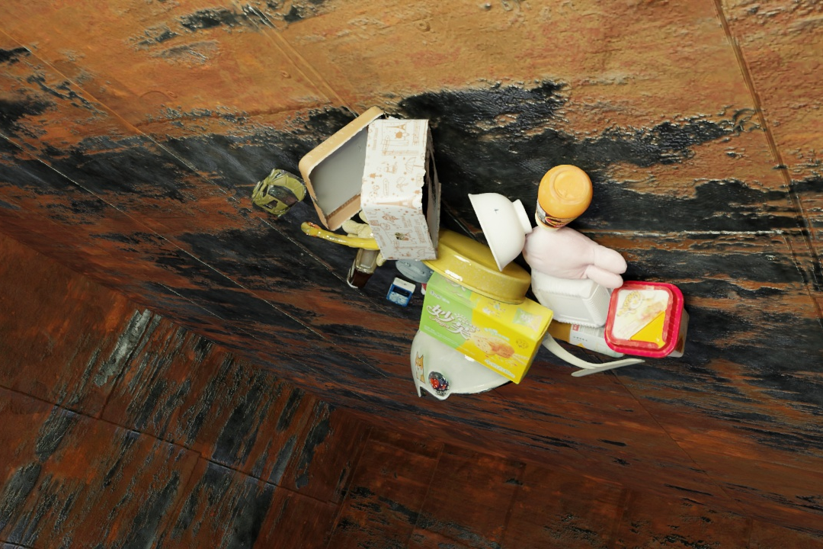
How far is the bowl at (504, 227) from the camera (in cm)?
98.6
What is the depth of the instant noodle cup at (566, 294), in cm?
116.1
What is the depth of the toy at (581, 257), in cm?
103.6
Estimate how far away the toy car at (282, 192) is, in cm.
121.0
